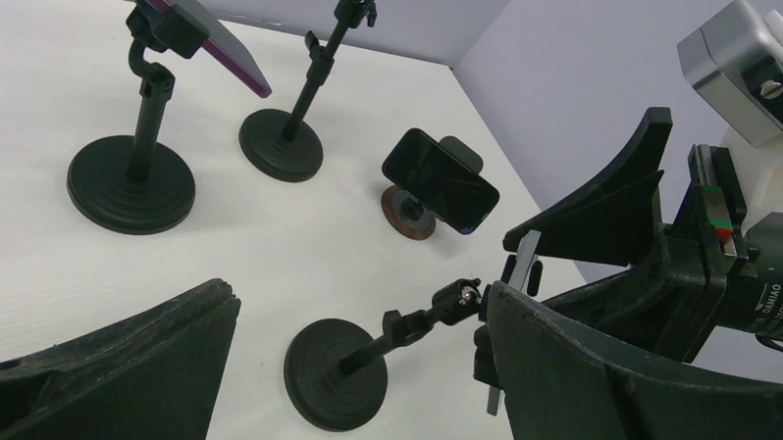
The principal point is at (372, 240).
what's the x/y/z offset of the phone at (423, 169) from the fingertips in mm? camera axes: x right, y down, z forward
(70, -108, 398)
